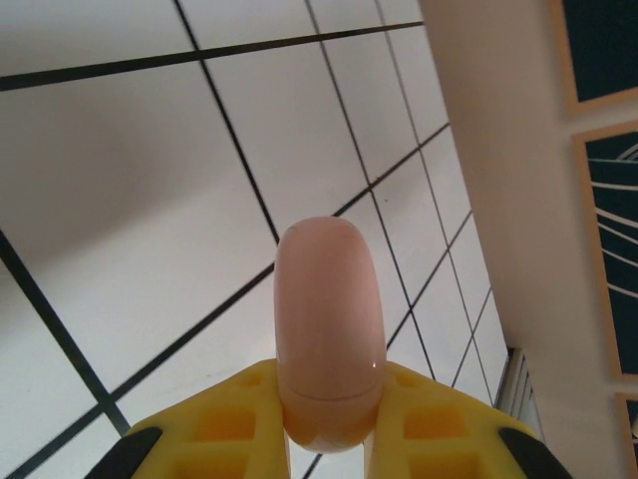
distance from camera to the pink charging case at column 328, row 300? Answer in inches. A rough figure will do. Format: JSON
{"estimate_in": 3}
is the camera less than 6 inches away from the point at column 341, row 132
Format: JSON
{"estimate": false}
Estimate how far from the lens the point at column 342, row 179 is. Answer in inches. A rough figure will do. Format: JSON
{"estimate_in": 10}
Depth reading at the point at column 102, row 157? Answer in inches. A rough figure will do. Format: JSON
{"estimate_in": 5}
